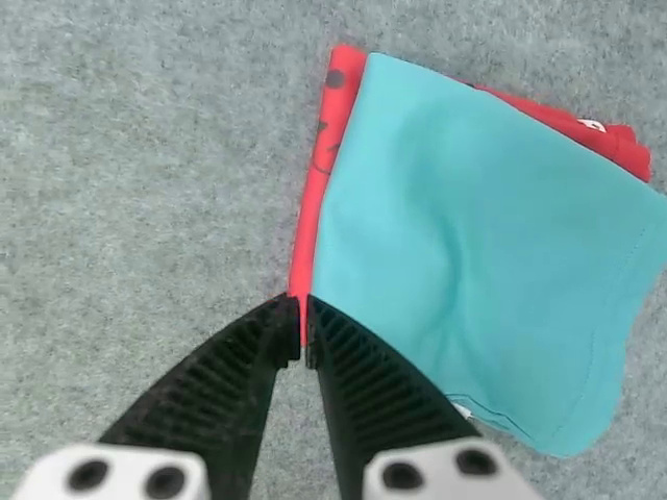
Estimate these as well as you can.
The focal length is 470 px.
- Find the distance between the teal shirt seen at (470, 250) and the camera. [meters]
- 0.218m.
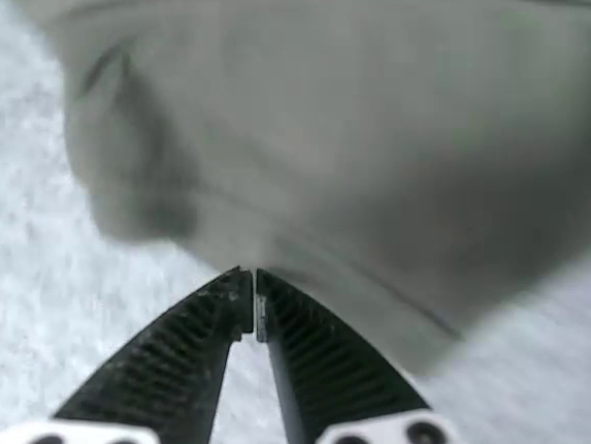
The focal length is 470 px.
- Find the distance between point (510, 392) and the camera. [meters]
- 0.157m.
